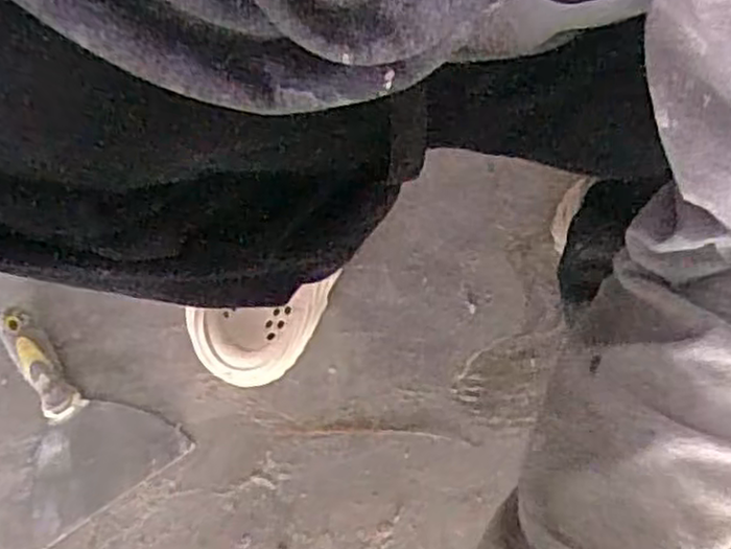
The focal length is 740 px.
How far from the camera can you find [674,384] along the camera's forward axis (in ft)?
0.777

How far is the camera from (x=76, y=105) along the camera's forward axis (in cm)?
34.3

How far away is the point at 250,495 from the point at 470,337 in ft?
0.754

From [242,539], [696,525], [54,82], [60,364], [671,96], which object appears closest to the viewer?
[696,525]

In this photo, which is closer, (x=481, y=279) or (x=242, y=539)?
(x=242, y=539)

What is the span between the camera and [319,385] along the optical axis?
0.640 meters

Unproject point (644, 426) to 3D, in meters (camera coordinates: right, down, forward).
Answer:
(0.090, 0.049, 0.232)

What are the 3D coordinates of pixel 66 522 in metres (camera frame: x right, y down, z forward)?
(-0.244, 0.203, 0.613)

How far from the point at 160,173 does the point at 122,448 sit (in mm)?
332

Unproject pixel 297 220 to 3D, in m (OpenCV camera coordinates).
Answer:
(-0.044, -0.035, 0.492)

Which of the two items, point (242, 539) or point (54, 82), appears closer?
point (54, 82)

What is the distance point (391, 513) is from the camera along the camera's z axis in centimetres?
59.2

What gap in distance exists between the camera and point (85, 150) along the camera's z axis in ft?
1.163

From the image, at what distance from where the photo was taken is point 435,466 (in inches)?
23.78

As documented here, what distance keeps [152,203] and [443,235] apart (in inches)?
13.57

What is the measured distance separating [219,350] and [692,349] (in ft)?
1.413

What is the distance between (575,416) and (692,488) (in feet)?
0.147

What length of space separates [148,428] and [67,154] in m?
0.347

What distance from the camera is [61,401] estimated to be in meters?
0.644

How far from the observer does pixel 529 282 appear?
659mm

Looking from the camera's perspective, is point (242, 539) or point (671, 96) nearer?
point (671, 96)

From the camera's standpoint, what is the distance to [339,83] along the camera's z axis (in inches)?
10.74

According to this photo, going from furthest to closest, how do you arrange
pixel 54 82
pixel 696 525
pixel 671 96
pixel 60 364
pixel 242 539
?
pixel 60 364
pixel 242 539
pixel 54 82
pixel 671 96
pixel 696 525
